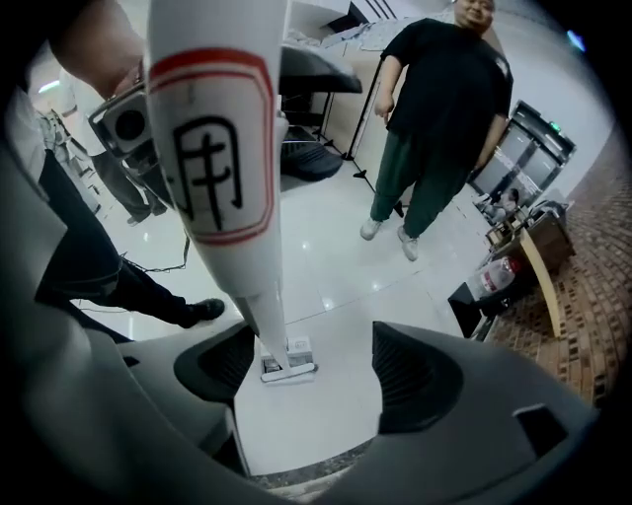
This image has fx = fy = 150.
depth at the point at (314, 304) (centimeters) = 77.1
the point at (294, 203) distance to camera (centimeters) = 114.8
the point at (326, 136) z distance from camera (centimeters) = 201.8
depth at the point at (415, 211) (centimeters) = 81.8
the point at (384, 221) z distance from camera (centimeters) = 120.2
the point at (439, 234) camera depth (centimeters) = 127.5
dist the point at (415, 211) to the point at (384, 221) (centimeters) = 38.4
camera depth of the point at (366, 251) (centimeters) = 100.5
